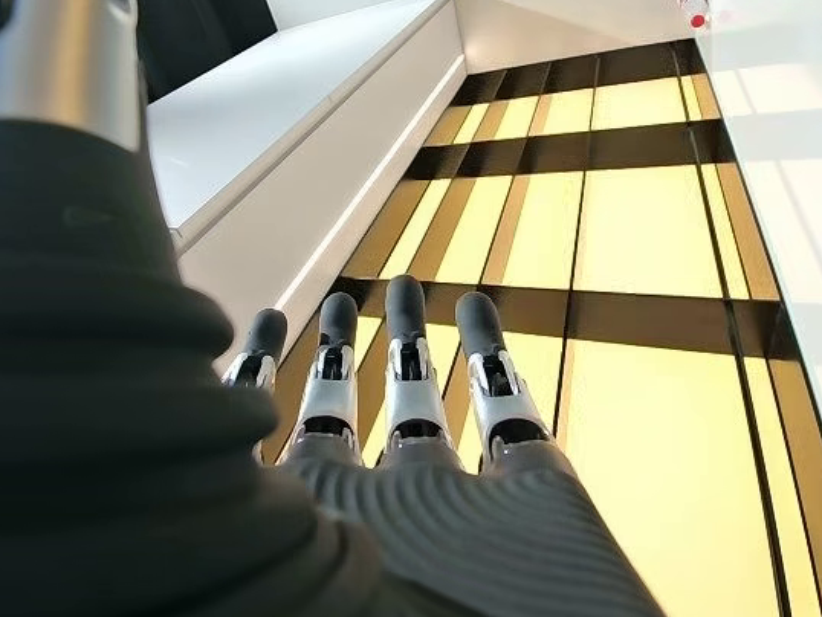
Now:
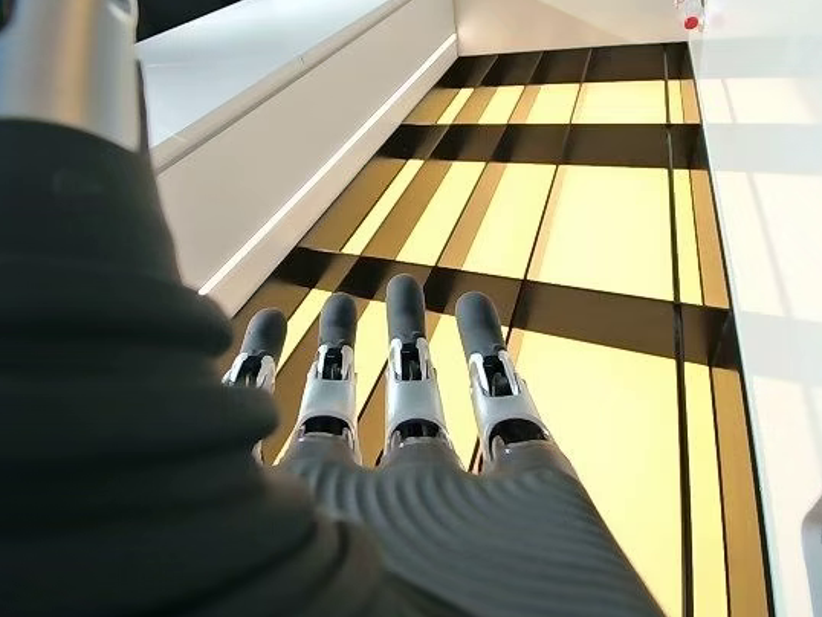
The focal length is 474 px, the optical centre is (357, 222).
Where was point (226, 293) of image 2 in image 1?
hidden
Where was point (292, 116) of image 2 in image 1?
[323, 153]
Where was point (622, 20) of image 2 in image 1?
[627, 24]
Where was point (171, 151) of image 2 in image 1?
[220, 205]
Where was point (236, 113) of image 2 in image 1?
[274, 158]
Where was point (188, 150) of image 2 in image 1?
[237, 198]
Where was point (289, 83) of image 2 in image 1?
[318, 123]
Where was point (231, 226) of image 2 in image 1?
[279, 264]
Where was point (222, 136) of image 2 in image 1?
[265, 181]
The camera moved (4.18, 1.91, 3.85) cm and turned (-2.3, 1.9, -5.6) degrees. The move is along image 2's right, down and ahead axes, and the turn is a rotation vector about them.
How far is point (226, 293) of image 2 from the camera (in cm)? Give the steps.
In image 1: hidden, so can't triangulate
Estimated depth: about 82.0 cm
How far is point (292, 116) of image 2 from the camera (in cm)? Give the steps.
In image 1: (323, 153)
Lens distortion: small
Without the rotation = (323, 153) rotated by (2.3, -1.9, 5.6) degrees = (315, 129)
Parallax in x = 315 - 292 = 23 px
Pixels from centre = 315 - 357 = -42 px
Depth = (focal length * move right - pixels from centre * move ahead) / parallax = (474 * 4.18 - (-42) * 3.85) / 23 = (1981.32 - (-161.7)) / 23 = 2143.02 / 23 = 93.2 cm
